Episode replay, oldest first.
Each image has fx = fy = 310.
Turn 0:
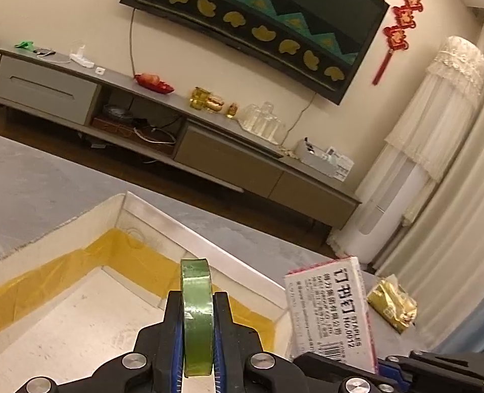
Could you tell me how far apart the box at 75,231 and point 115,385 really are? The distance is about 23 cm.
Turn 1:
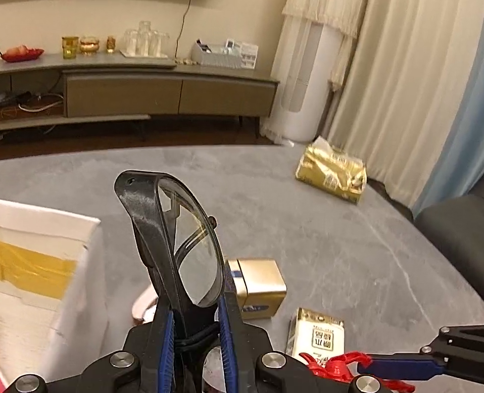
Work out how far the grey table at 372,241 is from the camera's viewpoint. It's 48 cm away.
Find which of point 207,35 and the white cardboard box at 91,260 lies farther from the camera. Point 207,35 lies farther out.
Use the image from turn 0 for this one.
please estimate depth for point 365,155 Maybe 218 cm.
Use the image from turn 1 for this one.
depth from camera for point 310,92 181 cm from the camera.
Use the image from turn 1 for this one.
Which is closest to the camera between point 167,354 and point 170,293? That would be point 167,354.
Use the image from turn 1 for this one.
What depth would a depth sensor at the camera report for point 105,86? Close to 129 cm.
